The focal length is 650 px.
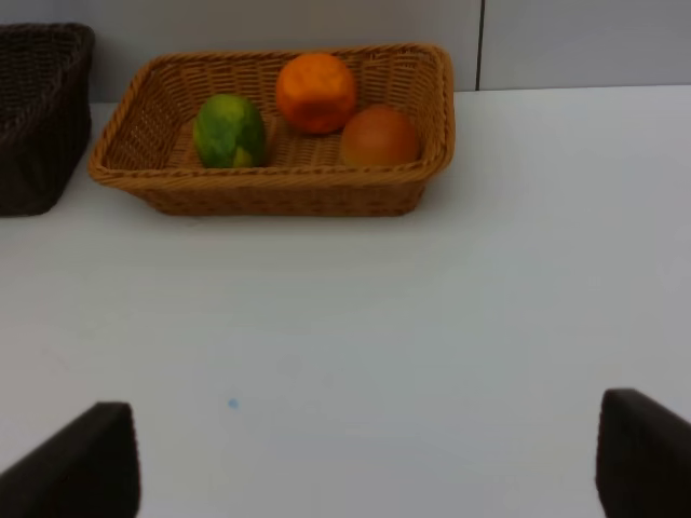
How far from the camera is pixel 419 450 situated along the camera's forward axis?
40.2 cm

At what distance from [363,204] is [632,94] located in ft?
0.998

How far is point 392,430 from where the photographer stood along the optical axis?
412 millimetres

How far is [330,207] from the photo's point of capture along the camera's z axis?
0.531 meters

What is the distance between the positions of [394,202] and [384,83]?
142 millimetres

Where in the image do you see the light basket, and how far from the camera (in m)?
(270, 189), 0.494 m

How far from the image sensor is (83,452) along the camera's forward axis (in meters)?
0.099

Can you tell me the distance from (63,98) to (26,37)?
0.351 ft

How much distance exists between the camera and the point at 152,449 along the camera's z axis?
0.415 m

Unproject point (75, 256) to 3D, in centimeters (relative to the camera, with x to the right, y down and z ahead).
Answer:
(-22.0, -0.7, 53.5)

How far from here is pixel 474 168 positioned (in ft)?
1.886

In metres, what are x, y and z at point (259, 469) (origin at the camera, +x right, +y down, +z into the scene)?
(-0.052, 0.126, 0.401)

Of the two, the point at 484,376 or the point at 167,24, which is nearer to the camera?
the point at 484,376

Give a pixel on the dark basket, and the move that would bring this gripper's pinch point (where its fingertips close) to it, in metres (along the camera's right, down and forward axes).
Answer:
[38, 120], offset (-0.247, -0.144, 0.399)

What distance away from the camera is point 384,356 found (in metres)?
0.449

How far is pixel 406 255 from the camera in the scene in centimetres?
51.2

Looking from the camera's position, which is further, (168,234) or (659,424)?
(168,234)

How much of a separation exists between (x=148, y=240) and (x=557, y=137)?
373 mm

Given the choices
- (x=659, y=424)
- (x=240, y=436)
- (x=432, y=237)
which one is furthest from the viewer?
(x=432, y=237)
